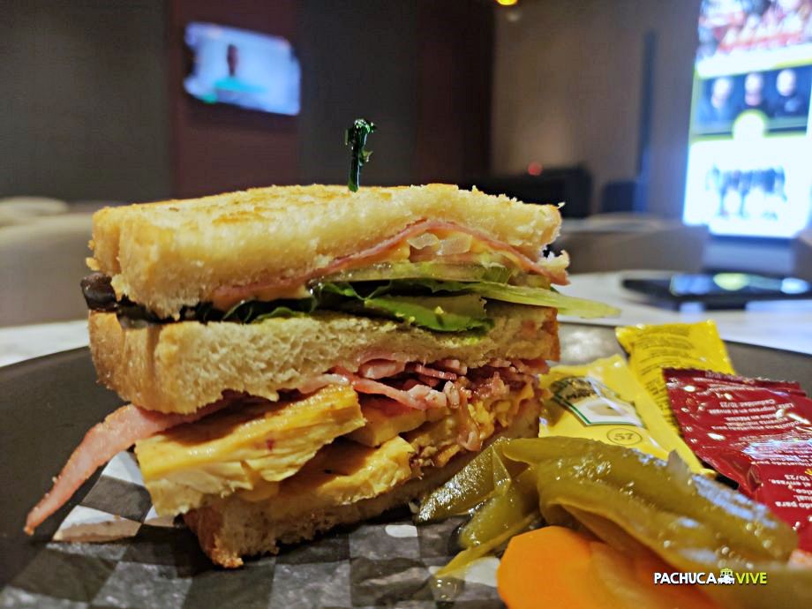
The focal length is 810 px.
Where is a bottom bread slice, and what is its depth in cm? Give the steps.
Pixel: (266, 530)
Edge pixels: (202, 546), (536, 435)
Span in pixels = sqrt((536 - 202)^2 + (546 - 435)^2) = 352 px
Real span ≈ 7.6 cm
Depth = focal length * real span / span in pixels = 810 * 7.6 / 352 = 17.5 cm
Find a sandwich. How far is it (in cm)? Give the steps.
Pixel: (312, 352)
Edge pixels: (34, 507), (604, 308)
Span in pixels = sqrt((604 - 34)^2 + (507 - 308)^2) = 604 px
Real span ≈ 13.7 cm
Depth = focal length * real span / span in pixels = 810 * 13.7 / 604 = 18.4 cm
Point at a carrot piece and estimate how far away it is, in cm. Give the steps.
Pixel: (586, 575)
Edge pixels: (499, 563), (717, 605)
Span in pixels = sqrt((717 - 499)^2 + (605 - 563)^2) = 222 px
Real span ≈ 4.2 cm
Depth = focal length * real span / span in pixels = 810 * 4.2 / 222 = 15.3 cm
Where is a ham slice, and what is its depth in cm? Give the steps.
Pixel: (376, 251)
Edge pixels: (212, 294), (564, 254)
Span in pixels = sqrt((564 - 212)^2 + (294 - 254)^2) = 354 px
Real span ≈ 8.1 cm
Depth = focal length * real span / span in pixels = 810 * 8.1 / 354 = 18.5 cm
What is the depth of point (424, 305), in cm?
19.6
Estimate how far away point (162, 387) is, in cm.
17.0
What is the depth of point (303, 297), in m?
0.18
